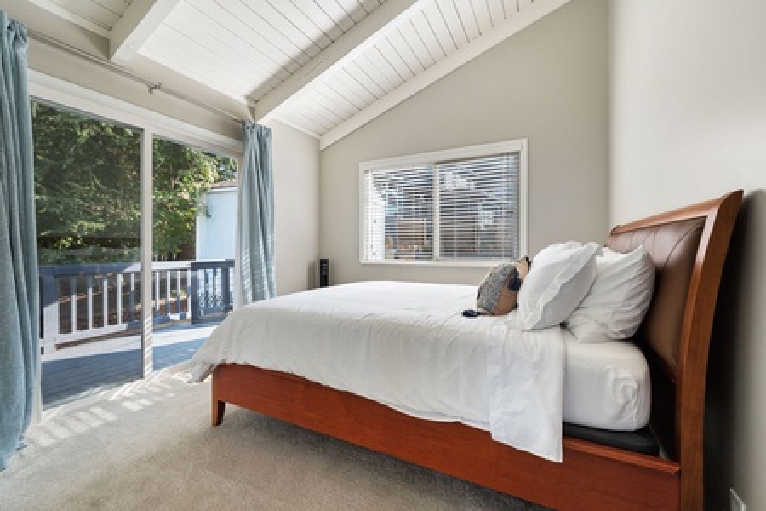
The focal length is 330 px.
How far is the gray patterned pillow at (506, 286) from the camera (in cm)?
170.0
